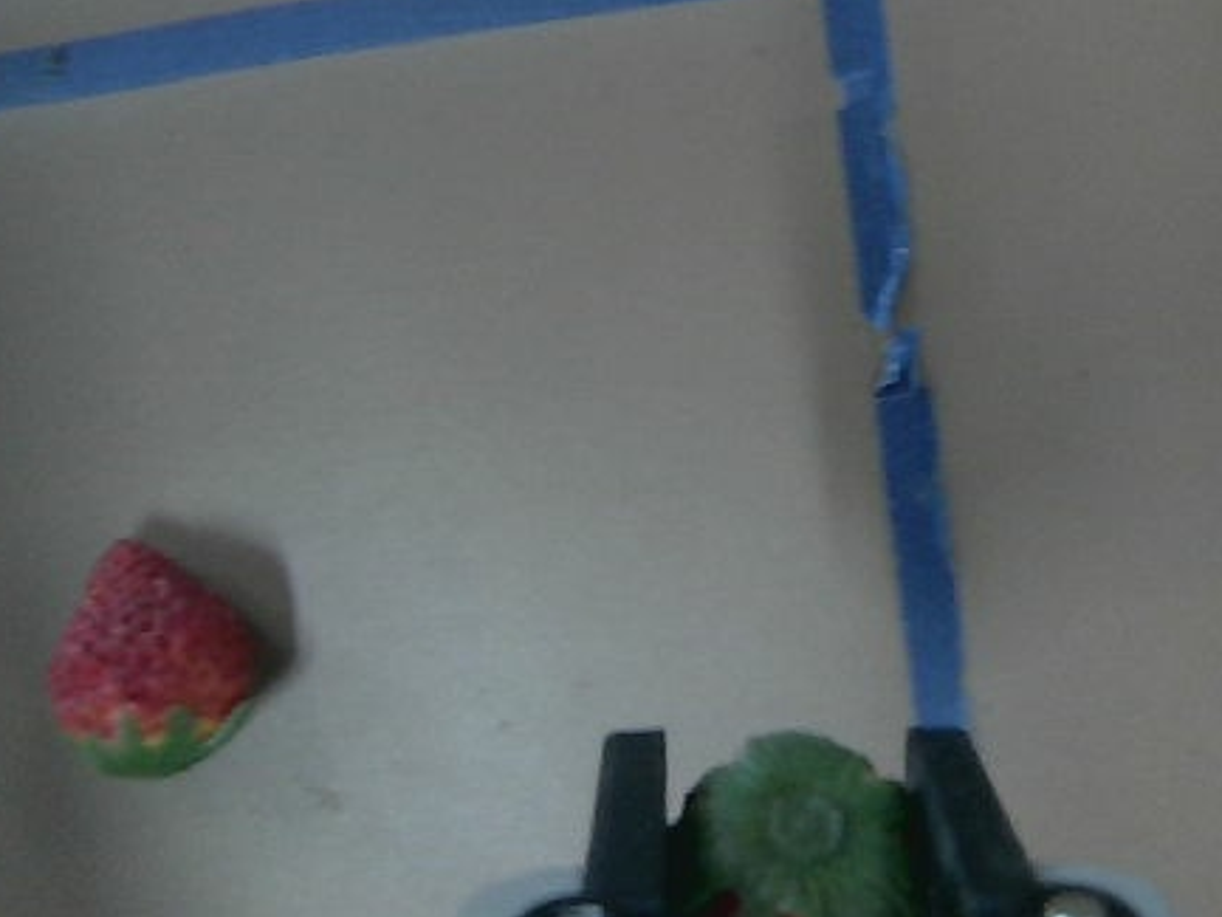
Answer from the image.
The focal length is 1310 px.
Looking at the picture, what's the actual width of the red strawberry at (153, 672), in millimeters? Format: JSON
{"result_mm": 32}
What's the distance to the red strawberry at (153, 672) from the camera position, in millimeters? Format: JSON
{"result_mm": 207}
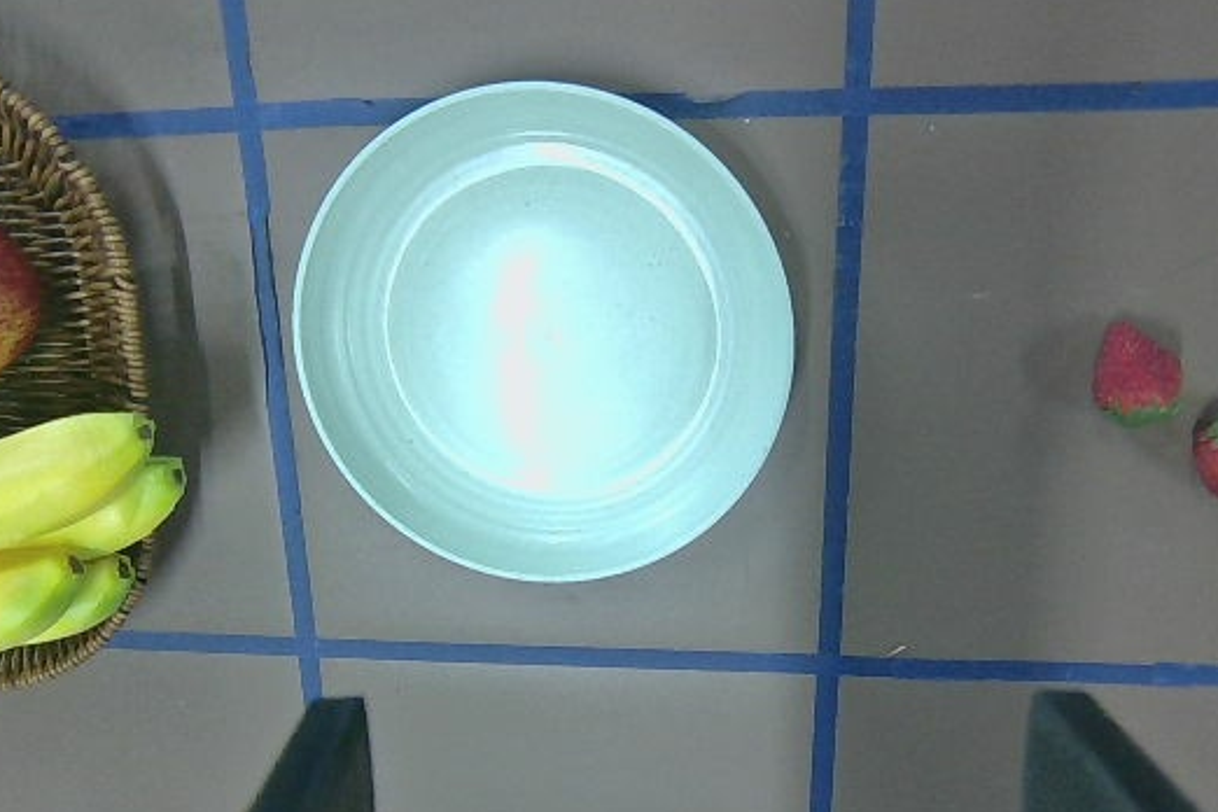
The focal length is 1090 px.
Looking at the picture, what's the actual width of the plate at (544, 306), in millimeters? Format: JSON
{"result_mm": 196}
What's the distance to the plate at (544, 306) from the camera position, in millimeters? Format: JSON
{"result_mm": 439}
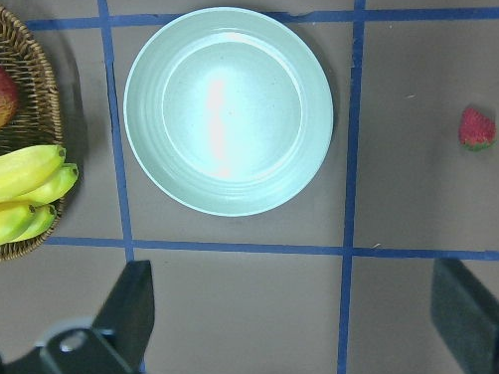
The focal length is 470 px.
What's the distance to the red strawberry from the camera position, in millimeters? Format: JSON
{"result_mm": 410}
